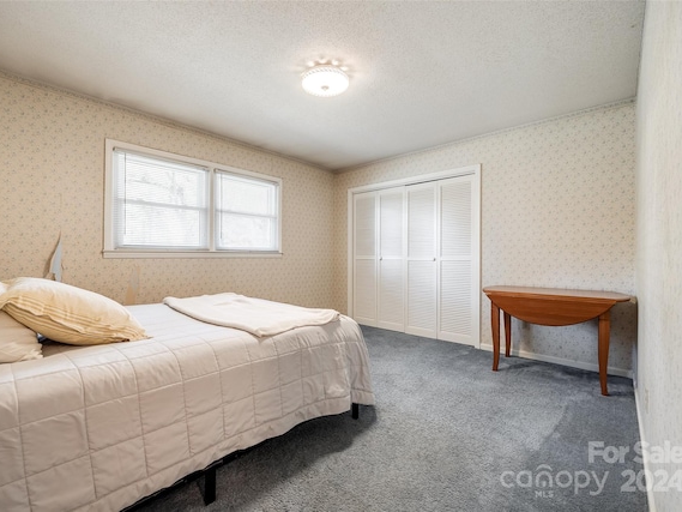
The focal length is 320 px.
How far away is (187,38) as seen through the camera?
2.01 metres

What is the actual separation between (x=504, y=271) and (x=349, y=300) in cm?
224

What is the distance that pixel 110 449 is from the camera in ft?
3.51

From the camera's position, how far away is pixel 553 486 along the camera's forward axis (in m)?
1.50

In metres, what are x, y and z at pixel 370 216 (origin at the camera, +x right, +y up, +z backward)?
(0.43, 0.59, -4.74)

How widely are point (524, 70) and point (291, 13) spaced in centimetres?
174

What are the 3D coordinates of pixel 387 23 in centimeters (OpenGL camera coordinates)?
(28, 139, -191)

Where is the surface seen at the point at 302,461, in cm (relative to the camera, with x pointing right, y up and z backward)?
(-20, -104, -161)

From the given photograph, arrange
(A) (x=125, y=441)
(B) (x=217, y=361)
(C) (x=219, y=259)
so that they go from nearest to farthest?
(A) (x=125, y=441), (B) (x=217, y=361), (C) (x=219, y=259)

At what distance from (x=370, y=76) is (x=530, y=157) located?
199 centimetres

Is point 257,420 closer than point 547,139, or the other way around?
point 257,420

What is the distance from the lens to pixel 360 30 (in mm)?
1966

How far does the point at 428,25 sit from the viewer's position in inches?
76.2

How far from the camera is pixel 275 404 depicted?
1561 mm

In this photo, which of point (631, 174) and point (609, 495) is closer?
point (609, 495)

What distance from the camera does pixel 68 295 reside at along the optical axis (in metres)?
1.36

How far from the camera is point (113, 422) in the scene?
42.8 inches

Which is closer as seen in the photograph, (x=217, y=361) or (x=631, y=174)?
(x=217, y=361)

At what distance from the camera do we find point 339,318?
6.74ft

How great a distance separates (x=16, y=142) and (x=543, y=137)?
467cm

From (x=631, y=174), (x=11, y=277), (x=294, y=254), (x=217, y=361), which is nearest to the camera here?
(x=217, y=361)

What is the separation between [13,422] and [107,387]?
9.4 inches

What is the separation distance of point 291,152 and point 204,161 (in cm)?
120
